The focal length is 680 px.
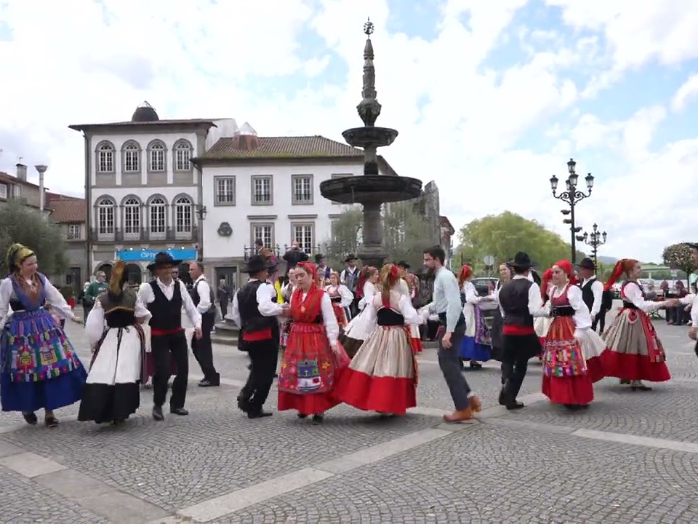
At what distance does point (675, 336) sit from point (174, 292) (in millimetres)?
13983

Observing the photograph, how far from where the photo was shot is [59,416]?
7.95m

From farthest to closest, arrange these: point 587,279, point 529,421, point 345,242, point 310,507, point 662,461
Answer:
1. point 345,242
2. point 587,279
3. point 529,421
4. point 662,461
5. point 310,507

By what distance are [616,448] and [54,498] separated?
4547 mm

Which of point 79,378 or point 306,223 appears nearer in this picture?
point 79,378

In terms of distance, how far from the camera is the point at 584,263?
33.2 ft

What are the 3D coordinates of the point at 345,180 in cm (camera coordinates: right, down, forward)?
(-8, -162, 1347)

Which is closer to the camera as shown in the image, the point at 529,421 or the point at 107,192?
the point at 529,421

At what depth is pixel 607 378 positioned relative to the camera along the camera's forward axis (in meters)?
10.2

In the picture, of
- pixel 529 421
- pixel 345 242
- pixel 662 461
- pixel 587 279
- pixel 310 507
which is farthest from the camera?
pixel 345 242

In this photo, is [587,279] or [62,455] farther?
[587,279]

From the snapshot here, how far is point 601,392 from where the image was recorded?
29.2 ft

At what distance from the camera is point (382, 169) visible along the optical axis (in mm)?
53193

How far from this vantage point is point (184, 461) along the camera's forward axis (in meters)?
5.81

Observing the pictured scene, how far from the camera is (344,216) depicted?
4560 centimetres

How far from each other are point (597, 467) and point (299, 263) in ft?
11.9

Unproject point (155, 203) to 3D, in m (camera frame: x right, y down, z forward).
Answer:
(-14.30, -4.33, 50.71)

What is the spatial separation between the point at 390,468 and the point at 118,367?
3135mm

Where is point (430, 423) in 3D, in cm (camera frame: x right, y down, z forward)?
(85, 169, 706)

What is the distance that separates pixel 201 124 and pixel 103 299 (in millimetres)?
44612

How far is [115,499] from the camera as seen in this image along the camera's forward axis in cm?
487

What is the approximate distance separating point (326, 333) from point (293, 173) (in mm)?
43064

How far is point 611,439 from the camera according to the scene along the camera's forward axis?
244 inches
